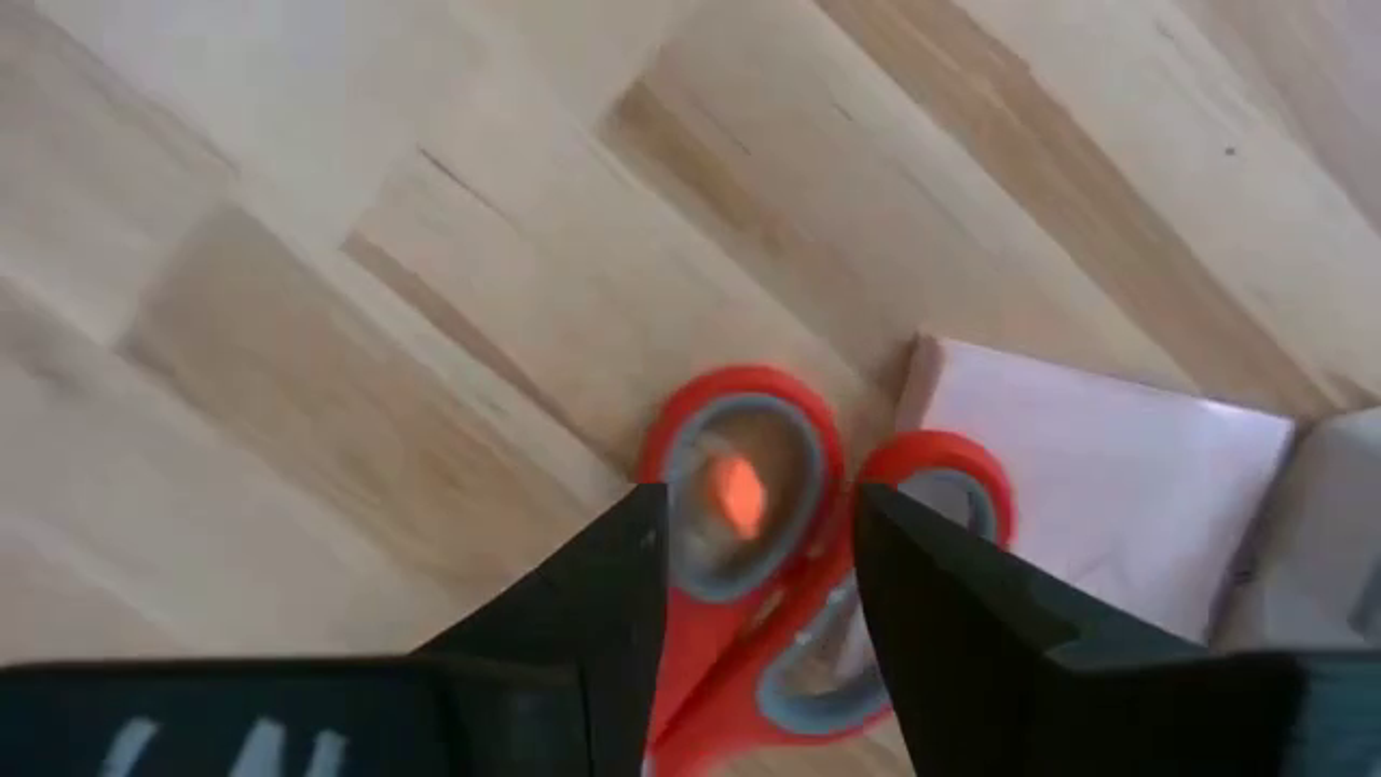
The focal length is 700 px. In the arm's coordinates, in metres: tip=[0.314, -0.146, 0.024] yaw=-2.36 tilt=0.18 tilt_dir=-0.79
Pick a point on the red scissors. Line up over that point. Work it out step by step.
Red scissors: pixel (749, 611)
Where the gripper would land: (759, 463)
Gap right in the picture ≈ -0.001 m
Gap up in the picture ≈ -0.028 m
Picture right, in the arm's axes = (cos(yaw), sin(yaw)) = (cos(-2.36), sin(-2.36)) = (-0.710, -0.704)
Picture up, in the arm's axes = (-sin(yaw), cos(yaw)) = (0.704, -0.710)
Move = gap right × picture right + gap up × picture up = -0.001 × (-0.710, -0.704) + (-0.028) × (0.704, -0.710) = (-0.019, 0.021) m
New position = tip + move = (0.314, -0.146) + (-0.019, 0.021) = (0.295, -0.125) m
Length of the move = √((-0.019)² + 0.021²) = 0.028 m
Already lined up (within 0.02 m)? 0.028 ≥ 0.02, so no
